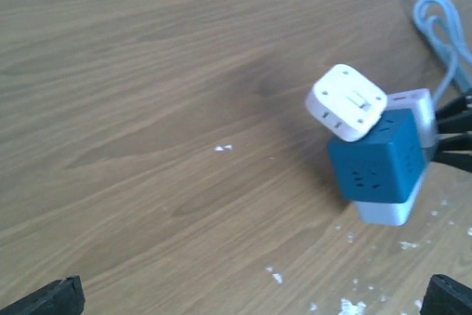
Prompt: Where should a highlight box go to cover the blue socket block located at (x=377, y=168), left or right?
Response: Right

Prompt: To separate the white adapter located at (x=345, y=100) from the gripper, is it good advice to move the white adapter located at (x=345, y=100) toward the camera image's right?
Response: Yes

Prompt: If the photo were rotated 360 degrees, which side would the blue socket block located at (x=377, y=168) end up on, right or left?
Response: Right

